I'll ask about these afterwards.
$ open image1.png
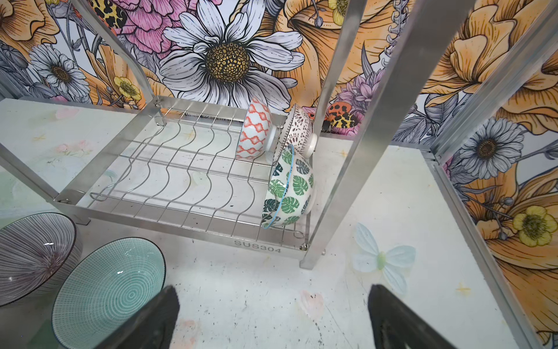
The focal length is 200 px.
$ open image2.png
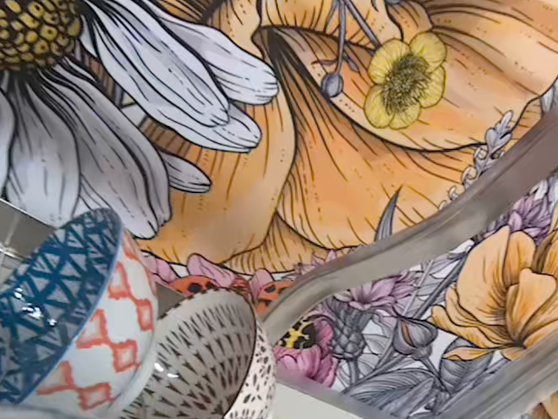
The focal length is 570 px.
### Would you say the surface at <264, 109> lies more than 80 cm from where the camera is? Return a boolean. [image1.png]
false

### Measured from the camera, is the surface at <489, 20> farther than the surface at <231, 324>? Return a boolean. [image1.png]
true

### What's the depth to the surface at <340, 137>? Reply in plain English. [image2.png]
The estimated depth of the surface at <340, 137> from the camera is 43.2 cm.

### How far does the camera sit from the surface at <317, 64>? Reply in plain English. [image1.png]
In camera coordinates, the surface at <317, 64> has a depth of 42.4 cm.

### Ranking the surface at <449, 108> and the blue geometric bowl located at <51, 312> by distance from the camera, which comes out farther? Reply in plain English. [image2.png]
Given the surface at <449, 108> and the blue geometric bowl located at <51, 312>, the farther one from the lens is the surface at <449, 108>.

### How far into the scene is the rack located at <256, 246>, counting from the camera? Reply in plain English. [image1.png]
Seen from the camera, the rack located at <256, 246> lies at a depth of 27.2 cm.

